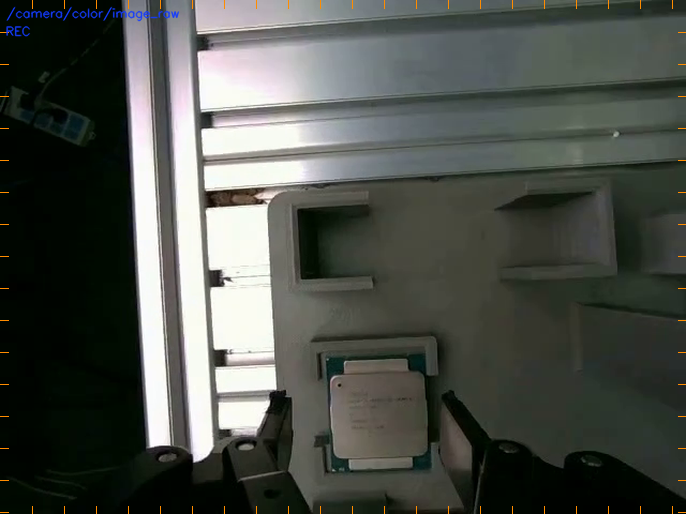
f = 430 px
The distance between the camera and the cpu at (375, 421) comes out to 18.8 cm.
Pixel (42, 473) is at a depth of 105.7 cm.
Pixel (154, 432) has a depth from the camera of 21.2 cm.
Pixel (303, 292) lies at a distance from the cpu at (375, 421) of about 6.7 cm.
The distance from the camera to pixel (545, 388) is 20.0 cm.
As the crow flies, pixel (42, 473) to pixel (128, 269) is 55.8 cm.
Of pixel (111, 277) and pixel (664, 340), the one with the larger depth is pixel (111, 277).
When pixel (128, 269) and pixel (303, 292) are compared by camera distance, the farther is pixel (128, 269).
